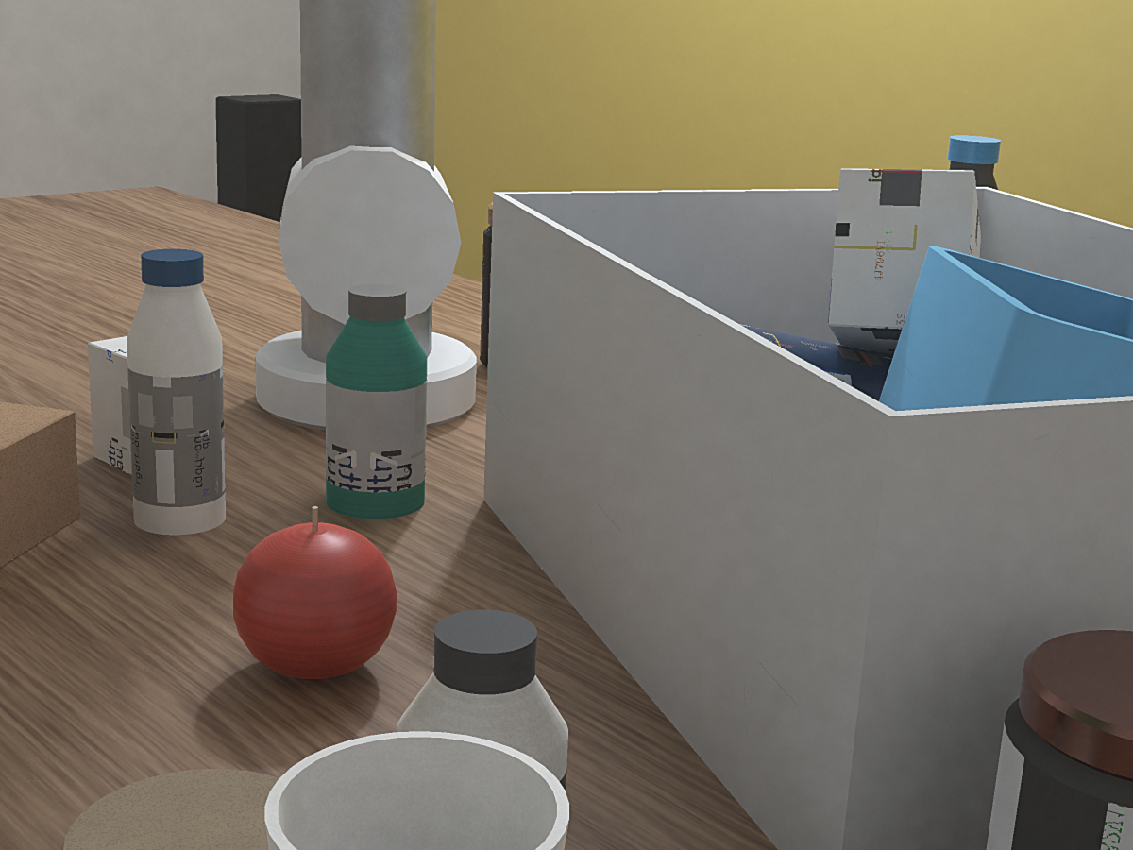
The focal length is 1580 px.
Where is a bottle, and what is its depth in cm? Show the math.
Pixel: (376, 409)
Edge pixels: (376, 284), (376, 518)
Size in pixels = 518 - 284 = 234 px
Actual size ≈ 12.3 cm
Depth = focal length × actual size / size in pixels = 1580 × 12.3 / 234 = 83.1 cm
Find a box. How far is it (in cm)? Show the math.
Pixel: (893, 246)
Edge pixels: (900, 334), (913, 169)
Size in pixels = √((913 - 900)² + (334 - 169)²) = 166 px
Actual size ≈ 7.7 cm
Depth = focal length × actual size / size in pixels = 1580 × 7.7 / 166 = 73.3 cm
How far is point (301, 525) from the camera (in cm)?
65.5
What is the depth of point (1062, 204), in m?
1.260
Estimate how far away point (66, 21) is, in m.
3.468
